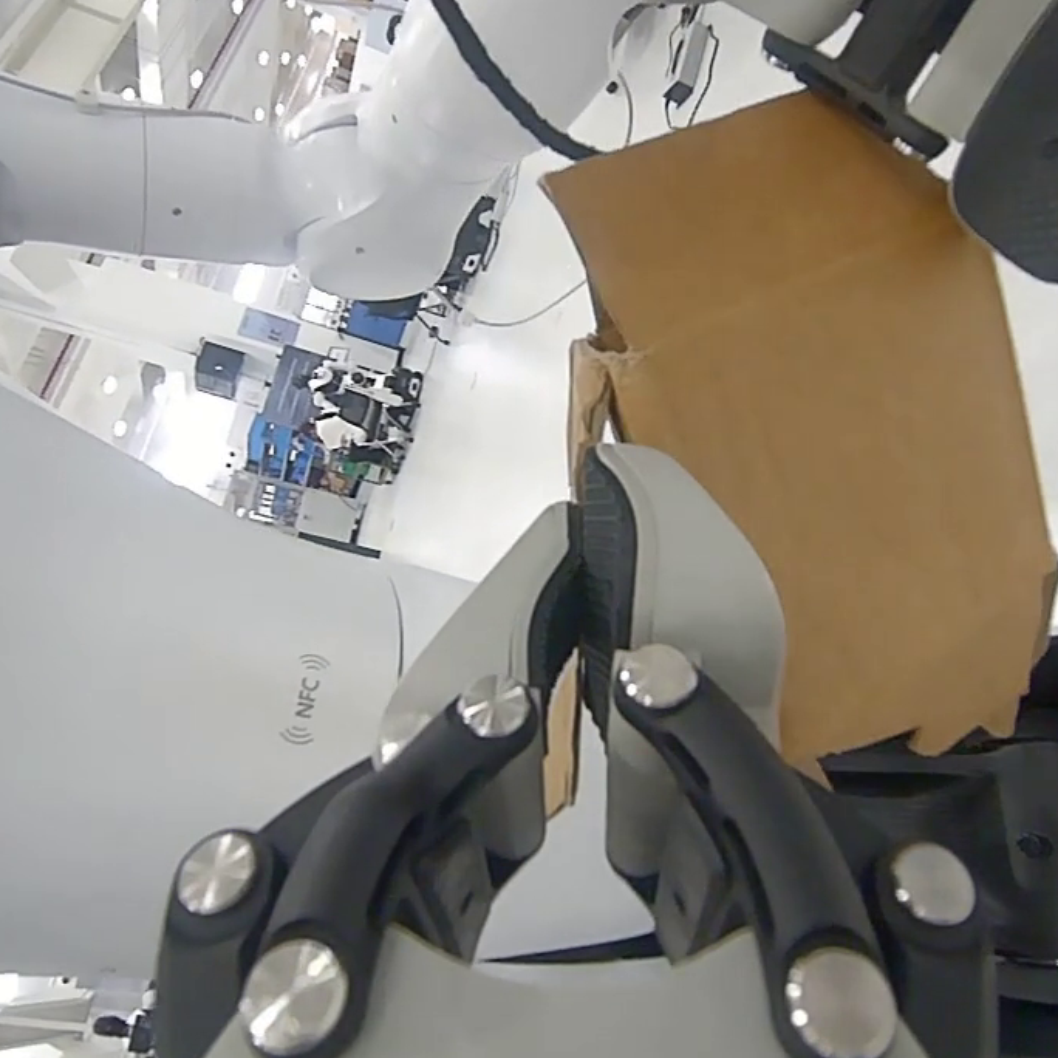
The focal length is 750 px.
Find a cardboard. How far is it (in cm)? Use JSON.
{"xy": [802, 319], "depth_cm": 12.2}
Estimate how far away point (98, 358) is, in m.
5.56
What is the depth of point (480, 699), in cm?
8.6
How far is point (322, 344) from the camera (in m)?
5.19
